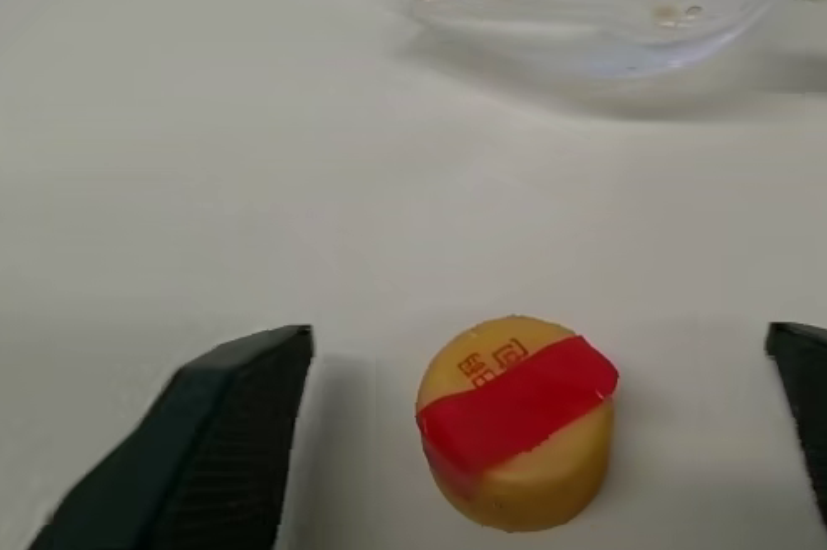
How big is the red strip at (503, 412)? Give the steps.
Physical size: about 2.8 cm
Edges: (428, 458), (600, 354)
Size in pixels = sqrt((600 - 428)^2 + (458 - 354)^2) = 201 px
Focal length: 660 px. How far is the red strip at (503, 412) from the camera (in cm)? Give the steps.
Depth = focal length * physical size / size in pixels = 660 * 2.8 / 201 = 9.2 cm
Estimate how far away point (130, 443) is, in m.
0.06
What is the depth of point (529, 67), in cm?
16.3
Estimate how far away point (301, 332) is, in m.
0.09
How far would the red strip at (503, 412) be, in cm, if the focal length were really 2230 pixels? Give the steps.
Depth = focal length * physical size / size in pixels = 2230 * 2.8 / 201 = 31.1 cm
